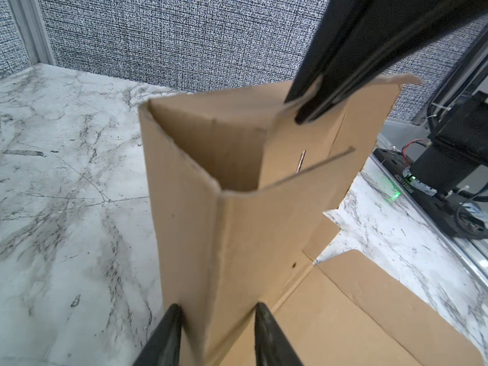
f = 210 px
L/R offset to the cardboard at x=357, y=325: 0.124 m right
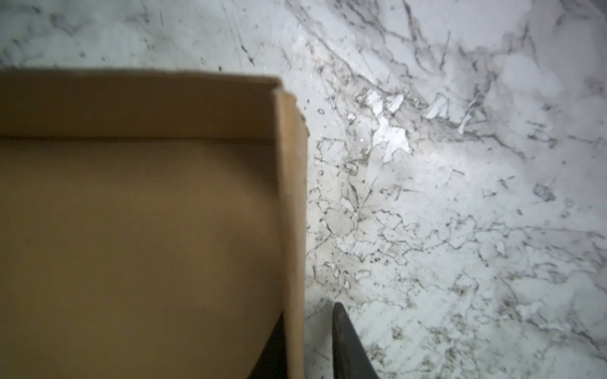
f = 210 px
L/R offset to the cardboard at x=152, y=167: 0.066 m left
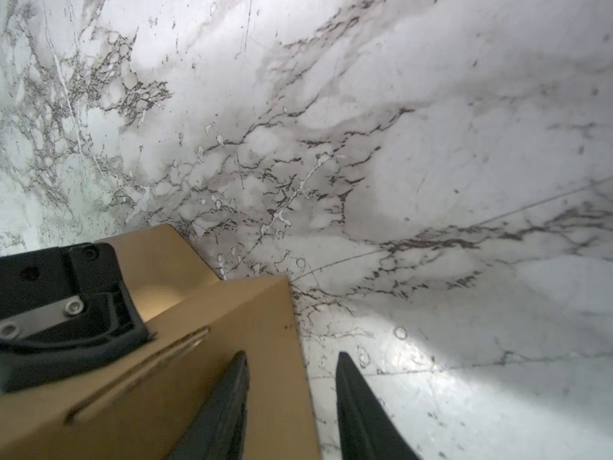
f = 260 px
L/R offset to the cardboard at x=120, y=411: 0.044 m left
